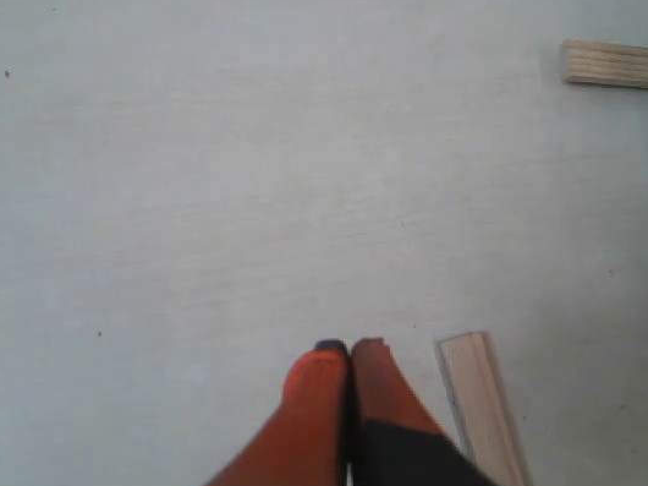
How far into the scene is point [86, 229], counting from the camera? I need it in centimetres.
About 24.2 centimetres.
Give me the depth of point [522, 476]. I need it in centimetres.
About 25.7 centimetres.
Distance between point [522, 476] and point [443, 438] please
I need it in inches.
About 7.9 inches.
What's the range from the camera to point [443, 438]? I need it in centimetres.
About 8.3 centimetres.
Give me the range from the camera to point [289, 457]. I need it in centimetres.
About 7.7 centimetres.
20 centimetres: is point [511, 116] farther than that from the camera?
Yep.
